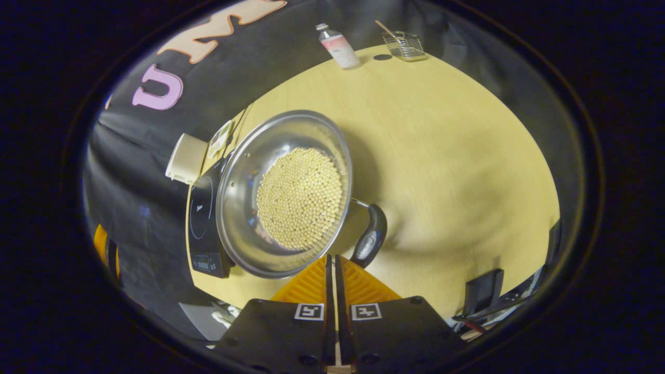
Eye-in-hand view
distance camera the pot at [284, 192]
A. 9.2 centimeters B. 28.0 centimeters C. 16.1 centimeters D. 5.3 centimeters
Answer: B. 28.0 centimeters
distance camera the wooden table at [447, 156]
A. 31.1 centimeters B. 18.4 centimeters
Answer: B. 18.4 centimeters
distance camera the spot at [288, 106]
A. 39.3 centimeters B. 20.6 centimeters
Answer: A. 39.3 centimeters
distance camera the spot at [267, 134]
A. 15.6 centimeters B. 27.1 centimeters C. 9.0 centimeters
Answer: B. 27.1 centimeters
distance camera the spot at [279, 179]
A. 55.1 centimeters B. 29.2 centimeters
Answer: B. 29.2 centimeters
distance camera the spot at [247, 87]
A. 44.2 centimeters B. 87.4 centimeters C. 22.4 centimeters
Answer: A. 44.2 centimeters
